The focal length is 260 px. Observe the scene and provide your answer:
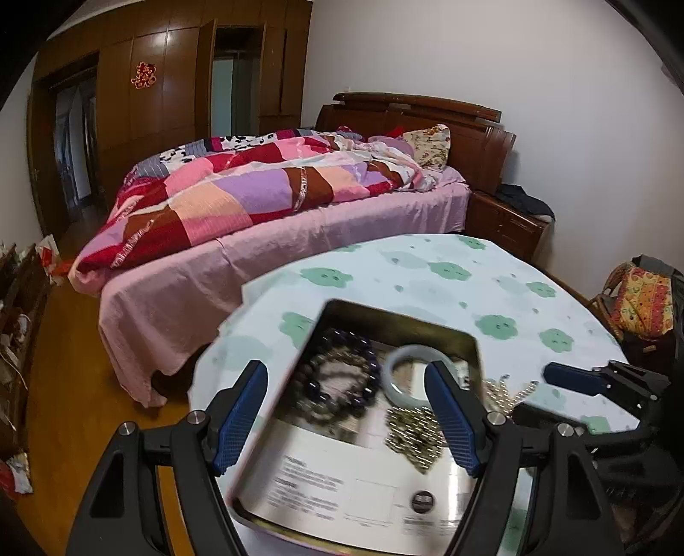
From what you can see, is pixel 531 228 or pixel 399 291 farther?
pixel 531 228

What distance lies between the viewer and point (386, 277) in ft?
1.158

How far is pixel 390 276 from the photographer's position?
35.6cm

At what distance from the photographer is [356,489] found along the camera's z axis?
0.146 m

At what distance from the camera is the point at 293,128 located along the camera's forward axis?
2.950 m

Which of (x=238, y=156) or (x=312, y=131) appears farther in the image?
(x=312, y=131)

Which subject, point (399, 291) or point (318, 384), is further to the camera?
point (399, 291)

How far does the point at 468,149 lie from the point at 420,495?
6.201ft

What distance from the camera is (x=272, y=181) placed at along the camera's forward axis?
2.650ft

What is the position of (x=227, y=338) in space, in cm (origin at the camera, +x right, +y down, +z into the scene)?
(-12.3, 4.6, 25.3)

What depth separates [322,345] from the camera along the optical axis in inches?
9.45

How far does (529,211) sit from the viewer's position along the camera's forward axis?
4.114 ft

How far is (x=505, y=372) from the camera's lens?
242mm

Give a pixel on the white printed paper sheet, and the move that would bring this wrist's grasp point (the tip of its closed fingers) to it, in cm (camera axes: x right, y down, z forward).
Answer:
(342, 475), offset (-0.2, 9.1, 2.3)

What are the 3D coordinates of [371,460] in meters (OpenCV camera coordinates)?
(0.020, 0.121, 0.165)

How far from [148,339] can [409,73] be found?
258.2cm

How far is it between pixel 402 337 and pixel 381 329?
21 mm

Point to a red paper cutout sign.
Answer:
(142,75)

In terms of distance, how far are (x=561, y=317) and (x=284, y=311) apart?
16.18 inches

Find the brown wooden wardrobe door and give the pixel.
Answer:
[145,107]

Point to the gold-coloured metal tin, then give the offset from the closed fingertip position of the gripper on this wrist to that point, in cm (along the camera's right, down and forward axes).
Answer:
(396, 318), offset (4.7, -1.3, 10.7)
